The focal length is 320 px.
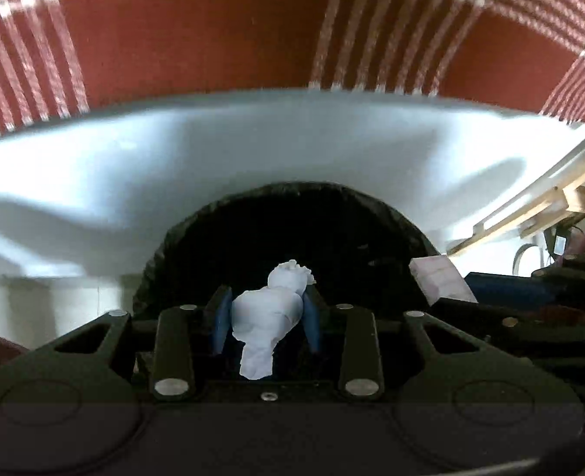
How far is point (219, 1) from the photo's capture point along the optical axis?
109 mm

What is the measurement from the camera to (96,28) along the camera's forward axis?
103mm

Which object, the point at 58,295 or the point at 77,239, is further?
the point at 58,295

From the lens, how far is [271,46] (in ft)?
0.45

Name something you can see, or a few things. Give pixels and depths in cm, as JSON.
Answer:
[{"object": "crumpled white tissue", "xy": [268, 318], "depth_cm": 12.7}, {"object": "white table", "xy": [97, 167], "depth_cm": 26.8}, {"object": "red-and-white plaid cloth", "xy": [192, 28], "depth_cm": 11.8}, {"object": "black trash bag", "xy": [379, 219], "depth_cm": 29.7}]

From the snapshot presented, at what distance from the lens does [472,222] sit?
63.6 cm

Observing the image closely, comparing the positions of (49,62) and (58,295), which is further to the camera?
(58,295)

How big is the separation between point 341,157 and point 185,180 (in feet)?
0.54

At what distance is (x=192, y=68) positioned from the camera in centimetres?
14.0

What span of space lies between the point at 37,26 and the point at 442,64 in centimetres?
21.7

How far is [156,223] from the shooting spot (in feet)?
1.32

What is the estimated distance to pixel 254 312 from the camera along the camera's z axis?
0.419 feet

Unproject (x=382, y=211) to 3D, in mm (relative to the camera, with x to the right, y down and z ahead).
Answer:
(86, -25, 300)

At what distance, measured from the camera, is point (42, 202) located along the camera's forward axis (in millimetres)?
296

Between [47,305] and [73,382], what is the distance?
758mm

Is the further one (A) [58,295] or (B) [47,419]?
(A) [58,295]

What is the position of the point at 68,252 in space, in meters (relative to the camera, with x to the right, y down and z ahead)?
(-0.367, 0.031, 0.443)

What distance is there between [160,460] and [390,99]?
28.2 cm
